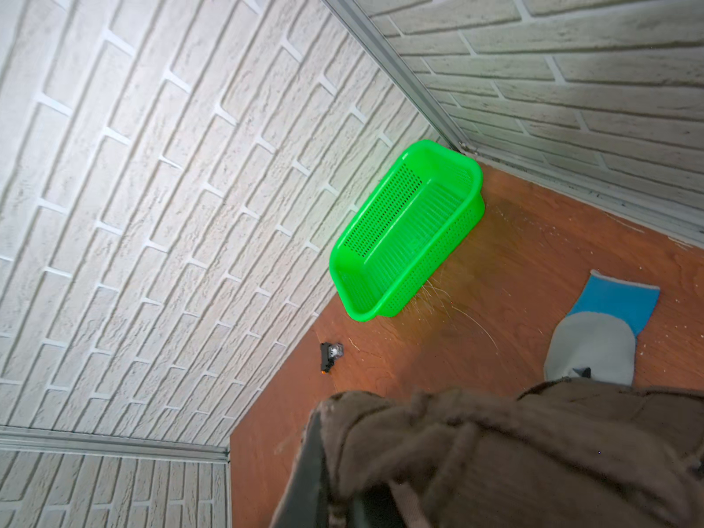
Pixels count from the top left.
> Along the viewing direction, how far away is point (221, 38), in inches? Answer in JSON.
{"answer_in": 20.1}
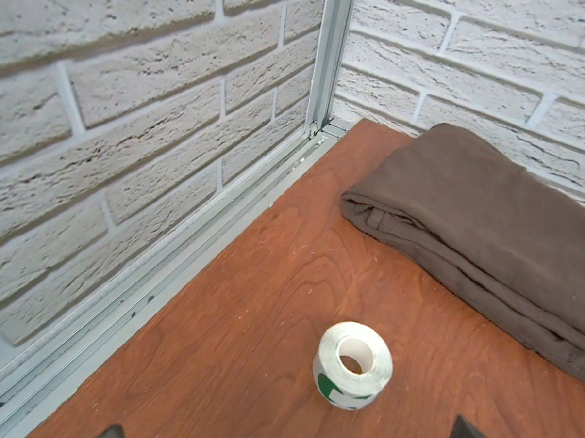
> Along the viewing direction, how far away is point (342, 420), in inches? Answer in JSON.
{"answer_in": 8.8}
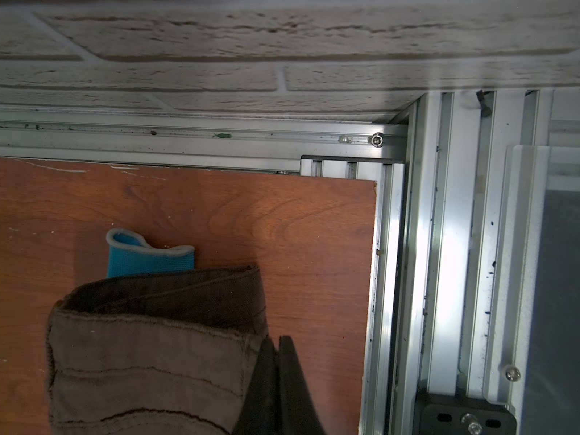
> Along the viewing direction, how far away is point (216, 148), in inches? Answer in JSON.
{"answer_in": 9.6}
